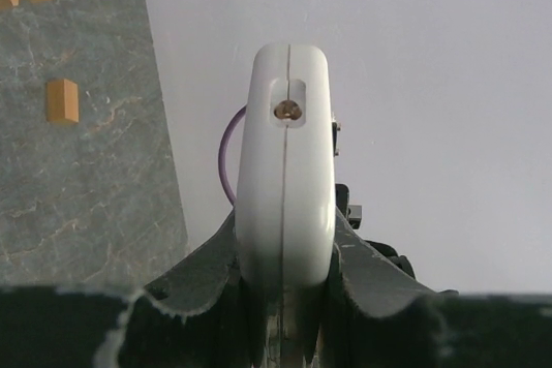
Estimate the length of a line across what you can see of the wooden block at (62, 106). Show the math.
Real span ≈ 5.4 cm
Opposite edges: (62, 79), (62, 123)
Apparent span = 123 − 79 = 44 px
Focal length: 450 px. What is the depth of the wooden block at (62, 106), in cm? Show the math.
Distance = focal length × real span ÷ apparent span = 450 × 5.4 ÷ 44 = 55.2 cm
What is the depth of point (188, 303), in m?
0.07
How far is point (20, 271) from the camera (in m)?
0.44
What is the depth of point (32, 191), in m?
0.47
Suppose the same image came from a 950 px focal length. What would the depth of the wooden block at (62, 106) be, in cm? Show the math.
Distance = focal length × real span ÷ apparent span = 950 × 5.4 ÷ 44 = 116.6 cm
